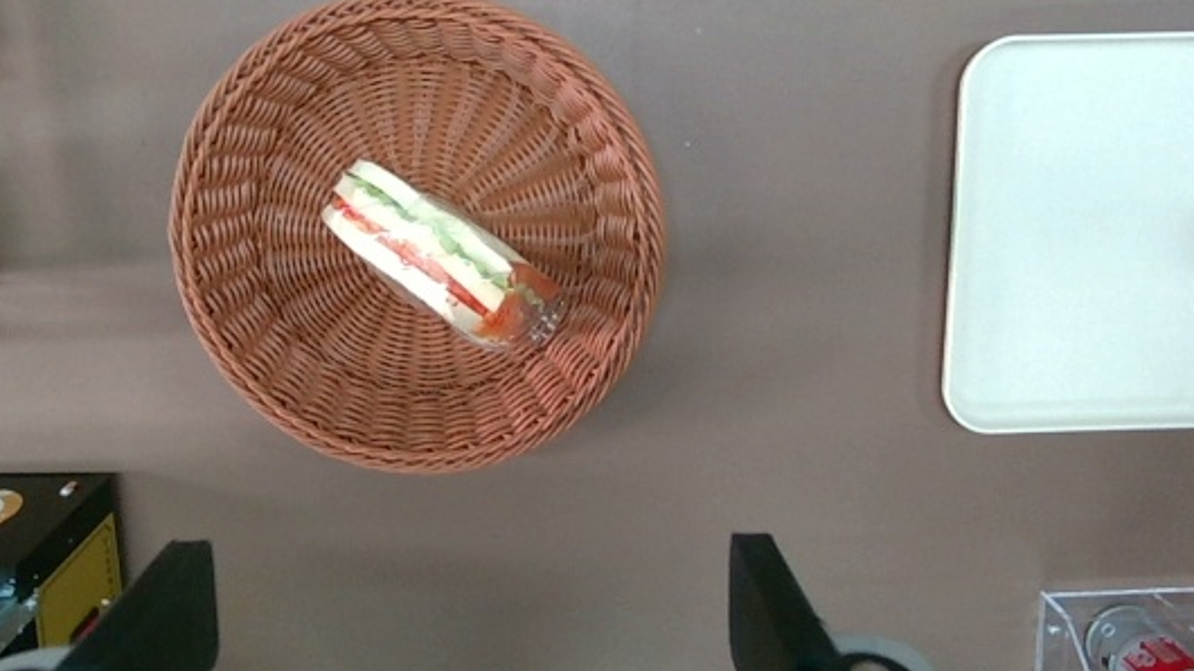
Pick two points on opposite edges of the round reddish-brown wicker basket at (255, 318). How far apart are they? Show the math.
Real size ≈ 29.5 cm
Edge pixels: (170, 231), (663, 231)
Size in the image = 663 - 170 = 493 px
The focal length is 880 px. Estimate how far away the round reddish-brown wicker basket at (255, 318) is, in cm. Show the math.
Depth = focal length * real size / size in the image = 880 * 29.5 / 493 = 52.7 cm
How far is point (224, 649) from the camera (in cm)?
63.2
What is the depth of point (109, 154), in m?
0.571
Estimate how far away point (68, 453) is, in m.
0.607
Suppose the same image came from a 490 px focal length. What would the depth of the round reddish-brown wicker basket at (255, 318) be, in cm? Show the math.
Depth = focal length * real size / size in the image = 490 * 29.5 / 493 = 29.3 cm
